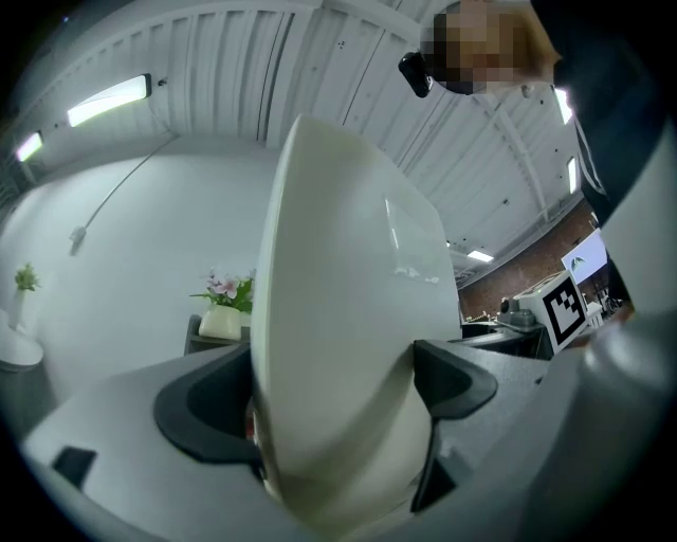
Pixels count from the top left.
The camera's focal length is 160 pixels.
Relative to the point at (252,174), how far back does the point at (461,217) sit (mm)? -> Around 1515 mm, I think.
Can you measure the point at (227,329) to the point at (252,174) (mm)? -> Just about 1027 mm.
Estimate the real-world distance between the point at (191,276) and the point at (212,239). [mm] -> Looks like 189 mm.
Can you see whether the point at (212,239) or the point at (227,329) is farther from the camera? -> The point at (212,239) is the farther one.
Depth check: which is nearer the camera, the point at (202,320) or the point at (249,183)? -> Closer: the point at (202,320)
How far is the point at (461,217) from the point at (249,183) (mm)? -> Somewhere around 3256 mm.
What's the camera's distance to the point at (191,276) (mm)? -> The point at (191,276) sits about 503 mm away.
